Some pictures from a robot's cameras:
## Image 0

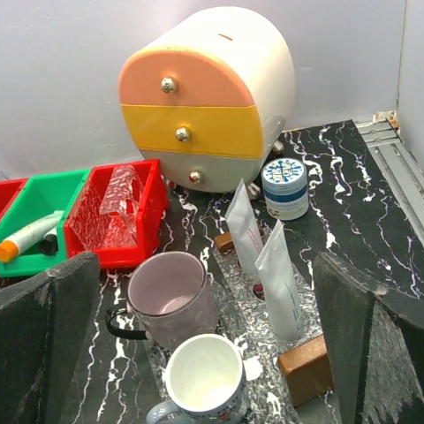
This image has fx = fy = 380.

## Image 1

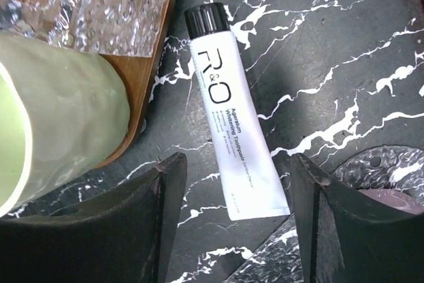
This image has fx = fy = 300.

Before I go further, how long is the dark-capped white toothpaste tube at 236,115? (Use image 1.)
15.8 centimeters.
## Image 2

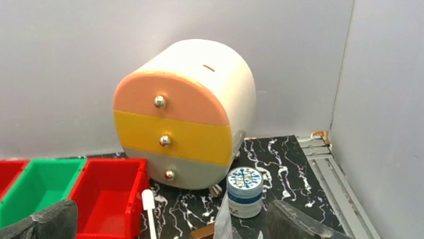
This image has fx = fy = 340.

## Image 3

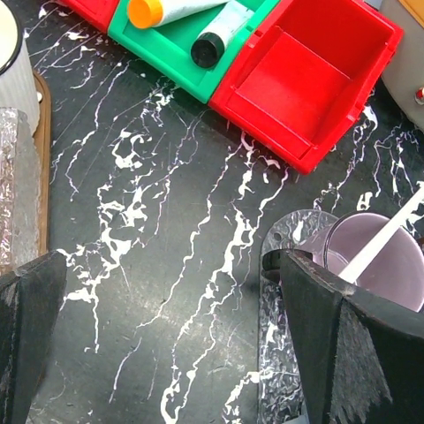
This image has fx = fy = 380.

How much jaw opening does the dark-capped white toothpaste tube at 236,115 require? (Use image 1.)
Roughly 3.4 centimeters.
